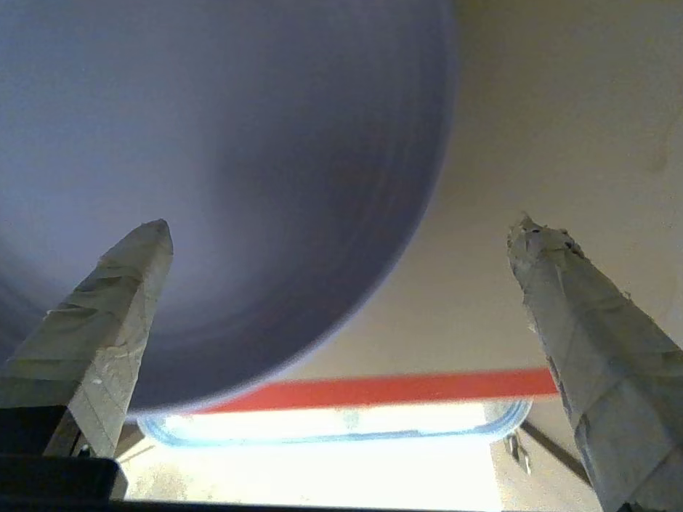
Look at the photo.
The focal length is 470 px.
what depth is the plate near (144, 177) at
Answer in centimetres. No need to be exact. 16 centimetres
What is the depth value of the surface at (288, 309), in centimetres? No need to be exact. 15 centimetres
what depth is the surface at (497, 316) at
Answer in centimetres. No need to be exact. 16 centimetres
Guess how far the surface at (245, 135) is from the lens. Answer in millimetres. 167 millimetres
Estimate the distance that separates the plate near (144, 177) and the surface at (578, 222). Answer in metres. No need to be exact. 0.15 metres
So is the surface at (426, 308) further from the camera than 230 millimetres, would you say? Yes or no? no
